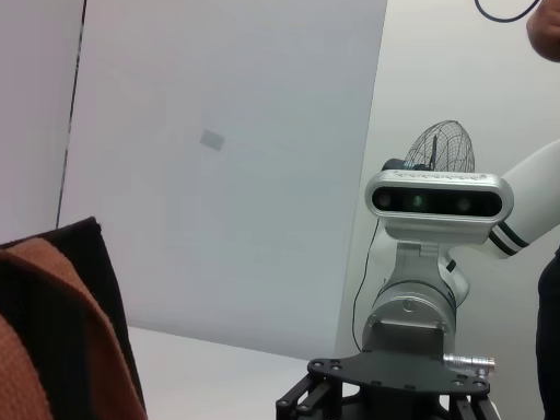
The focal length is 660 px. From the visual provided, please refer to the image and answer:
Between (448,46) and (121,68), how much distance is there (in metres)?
1.453

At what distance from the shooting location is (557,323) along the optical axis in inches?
38.96

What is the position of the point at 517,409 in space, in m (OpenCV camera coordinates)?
(0.817, 0.687, 2.279)

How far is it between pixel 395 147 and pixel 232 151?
134.7 centimetres

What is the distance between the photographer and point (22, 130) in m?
0.808

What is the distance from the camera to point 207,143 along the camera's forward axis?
2.858ft

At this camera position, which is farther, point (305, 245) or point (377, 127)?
point (377, 127)

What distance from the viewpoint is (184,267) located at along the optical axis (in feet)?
2.908

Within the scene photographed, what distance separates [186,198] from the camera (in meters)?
0.882

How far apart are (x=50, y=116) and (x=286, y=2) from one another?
0.328 meters

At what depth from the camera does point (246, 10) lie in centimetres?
84.3

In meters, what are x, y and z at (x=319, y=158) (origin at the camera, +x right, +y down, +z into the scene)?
(0.051, -0.067, 0.851)

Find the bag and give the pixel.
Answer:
(44,322)

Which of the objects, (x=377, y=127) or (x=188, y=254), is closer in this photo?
(x=188, y=254)

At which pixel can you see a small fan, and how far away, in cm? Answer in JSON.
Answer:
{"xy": [440, 147], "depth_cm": 215.5}

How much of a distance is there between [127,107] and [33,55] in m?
0.130

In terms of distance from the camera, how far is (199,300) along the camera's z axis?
2.902 ft

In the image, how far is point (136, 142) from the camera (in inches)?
34.84
